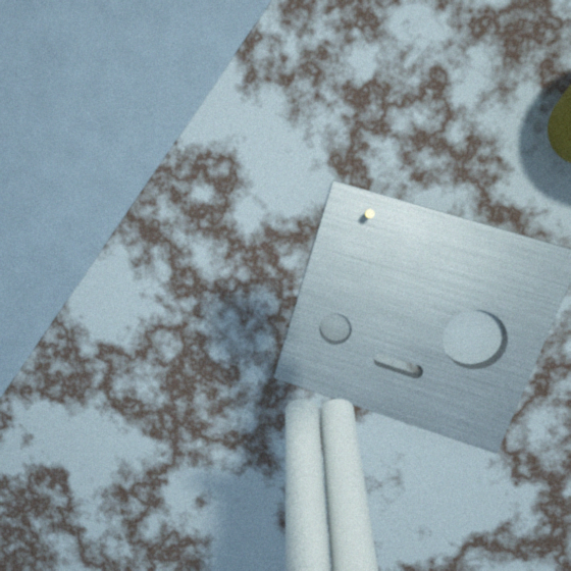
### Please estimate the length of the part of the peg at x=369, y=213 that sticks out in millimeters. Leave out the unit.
30

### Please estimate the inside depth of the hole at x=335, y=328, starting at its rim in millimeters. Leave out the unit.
11

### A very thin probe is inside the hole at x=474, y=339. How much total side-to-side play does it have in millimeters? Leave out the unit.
46

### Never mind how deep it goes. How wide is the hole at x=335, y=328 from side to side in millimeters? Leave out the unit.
25

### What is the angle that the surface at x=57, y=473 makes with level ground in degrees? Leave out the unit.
0

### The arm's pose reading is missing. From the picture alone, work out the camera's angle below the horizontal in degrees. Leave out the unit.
77

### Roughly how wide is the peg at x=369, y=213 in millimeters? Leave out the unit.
6

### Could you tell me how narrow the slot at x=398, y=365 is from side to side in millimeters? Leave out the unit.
11

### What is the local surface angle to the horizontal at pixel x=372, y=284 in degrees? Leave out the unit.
0

